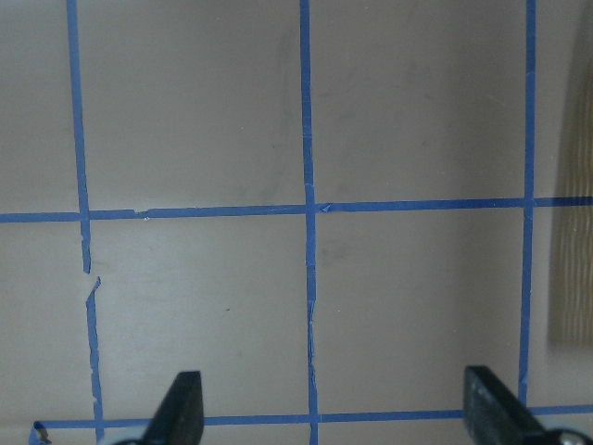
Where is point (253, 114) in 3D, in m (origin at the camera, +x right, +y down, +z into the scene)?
(-0.048, -0.114, 0.456)

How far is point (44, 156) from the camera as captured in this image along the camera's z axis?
45.9 cm

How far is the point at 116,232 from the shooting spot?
46.8 cm

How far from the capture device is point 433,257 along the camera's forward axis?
473 mm

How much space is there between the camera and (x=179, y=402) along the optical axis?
12.2cm

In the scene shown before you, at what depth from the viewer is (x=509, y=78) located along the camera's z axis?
454 millimetres

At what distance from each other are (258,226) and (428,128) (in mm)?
210

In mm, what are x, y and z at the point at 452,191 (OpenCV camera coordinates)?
(166, -34, 466)

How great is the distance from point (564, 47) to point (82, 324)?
0.599 meters

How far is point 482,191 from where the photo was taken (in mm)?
466

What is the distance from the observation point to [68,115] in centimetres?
45.5

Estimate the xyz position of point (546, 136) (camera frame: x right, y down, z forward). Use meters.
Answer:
(0.265, -0.092, 0.460)

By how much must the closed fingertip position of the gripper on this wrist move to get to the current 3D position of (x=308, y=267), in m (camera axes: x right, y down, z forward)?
(-0.001, -0.008, 0.313)

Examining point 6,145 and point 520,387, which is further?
point 520,387

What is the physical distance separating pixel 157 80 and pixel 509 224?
40.8 cm

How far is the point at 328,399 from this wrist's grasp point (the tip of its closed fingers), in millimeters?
359

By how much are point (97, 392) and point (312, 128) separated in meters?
0.381

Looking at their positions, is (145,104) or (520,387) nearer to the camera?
(145,104)

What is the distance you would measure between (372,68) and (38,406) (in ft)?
1.732

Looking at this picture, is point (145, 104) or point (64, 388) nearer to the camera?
point (145, 104)

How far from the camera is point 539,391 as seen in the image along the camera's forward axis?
0.489m

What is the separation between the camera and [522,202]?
0.467 meters

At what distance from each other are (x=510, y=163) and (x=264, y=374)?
355mm

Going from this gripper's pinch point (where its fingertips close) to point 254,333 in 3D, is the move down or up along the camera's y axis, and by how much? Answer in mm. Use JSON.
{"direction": "down", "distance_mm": 66}

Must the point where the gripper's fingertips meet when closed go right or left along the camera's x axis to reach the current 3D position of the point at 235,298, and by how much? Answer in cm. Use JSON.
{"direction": "left", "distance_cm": 8.1}
